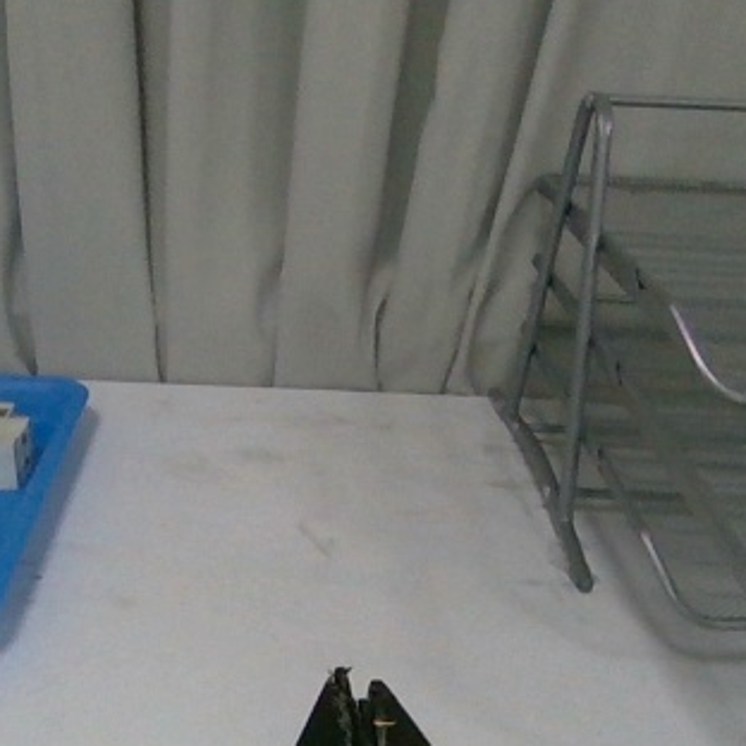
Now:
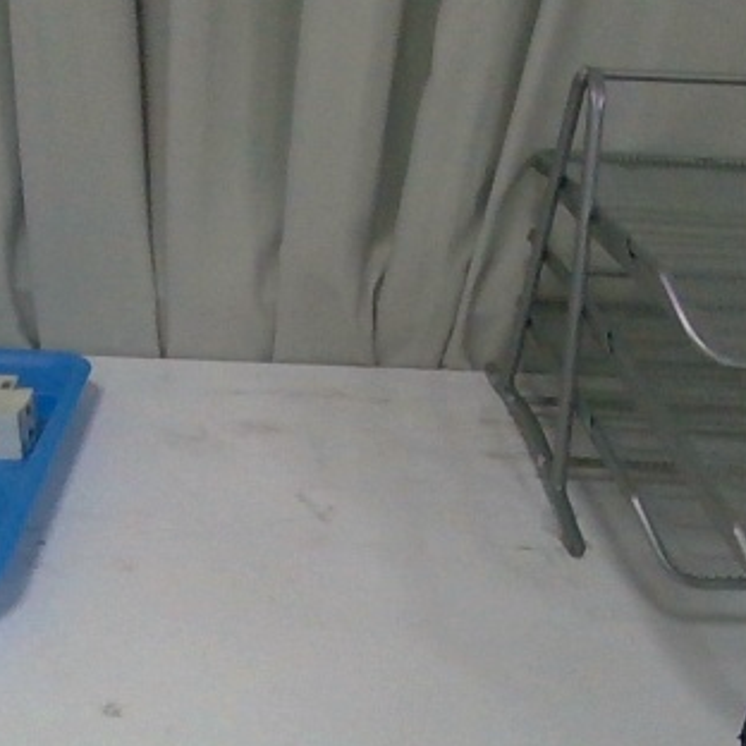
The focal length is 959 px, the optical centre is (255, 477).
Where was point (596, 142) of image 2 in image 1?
[603, 169]
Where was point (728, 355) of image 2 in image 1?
[740, 390]
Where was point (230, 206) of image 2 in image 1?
[230, 231]
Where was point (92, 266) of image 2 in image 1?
[90, 291]
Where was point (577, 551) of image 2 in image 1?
[585, 586]
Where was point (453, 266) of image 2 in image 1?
[456, 291]
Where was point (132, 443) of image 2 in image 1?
[130, 472]
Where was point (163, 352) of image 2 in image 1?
[163, 378]
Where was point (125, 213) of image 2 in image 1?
[124, 238]
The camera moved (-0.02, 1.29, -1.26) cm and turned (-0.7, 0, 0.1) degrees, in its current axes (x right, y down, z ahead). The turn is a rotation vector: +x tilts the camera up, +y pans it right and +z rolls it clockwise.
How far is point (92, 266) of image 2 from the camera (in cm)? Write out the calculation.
Same point in image 1: (90, 291)
Lens distortion: small
Corrected for the turn = (90, 291) rotated by (0.7, 0, -0.1) degrees = (89, 279)
Disparity in y = 279 − 266 = 13 px
Pixels from centre = 279 − 477 = -198 px
Depth = (focal length × move down − pixels from centre × move ahead) / disparity = (959 × 1.29 − (-198) × (-1.26)) / 13 = (1237.11 − 249.48) / 13 = 987.63 / 13 = 76.0 cm
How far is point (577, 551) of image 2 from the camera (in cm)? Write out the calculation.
Same point in image 1: (585, 586)
Lens distortion: small
Corrected for the turn = (585, 586) rotated by (0.7, 0, -0.1) degrees = (585, 574)
Disparity in y = 574 − 551 = 23 px
Pixels from centre = 574 − 477 = 97 px
Depth = (focal length × move down − pixels from centre × move ahead) / disparity = (959 × 1.29 − 97 × (-1.26)) / 23 = (1237.11 − (-122.22)) / 23 = 1359.33 / 23 = 59.1 cm
